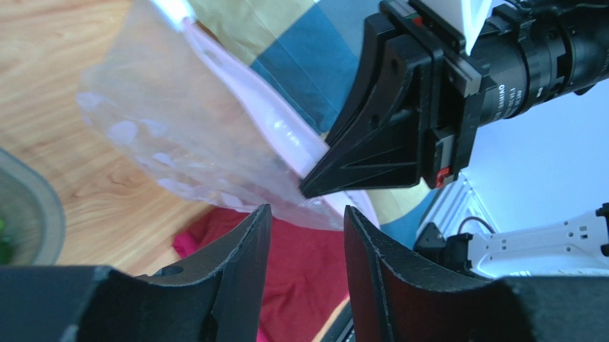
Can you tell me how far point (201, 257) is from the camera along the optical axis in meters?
0.084

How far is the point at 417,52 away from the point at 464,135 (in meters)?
0.053

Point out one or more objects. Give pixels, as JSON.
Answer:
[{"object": "bag", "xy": [178, 128]}]

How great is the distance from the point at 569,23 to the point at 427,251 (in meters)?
0.516

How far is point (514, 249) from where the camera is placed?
443mm

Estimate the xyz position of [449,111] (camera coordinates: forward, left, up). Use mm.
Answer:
(165, -75, 34)

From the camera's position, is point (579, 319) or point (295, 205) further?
point (295, 205)

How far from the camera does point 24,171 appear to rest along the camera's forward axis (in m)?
0.275

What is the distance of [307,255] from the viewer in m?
0.459

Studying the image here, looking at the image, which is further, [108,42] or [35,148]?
[108,42]

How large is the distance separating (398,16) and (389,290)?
0.142 metres

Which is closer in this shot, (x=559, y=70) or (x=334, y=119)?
(x=559, y=70)

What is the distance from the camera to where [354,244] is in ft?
0.359

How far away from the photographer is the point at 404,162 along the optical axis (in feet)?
0.635

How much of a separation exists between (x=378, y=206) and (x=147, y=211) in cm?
35.2

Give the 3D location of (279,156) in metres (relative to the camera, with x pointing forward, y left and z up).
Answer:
(0.217, 0.021, 0.012)

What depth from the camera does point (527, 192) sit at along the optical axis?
75.2 centimetres

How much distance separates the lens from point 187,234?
395mm
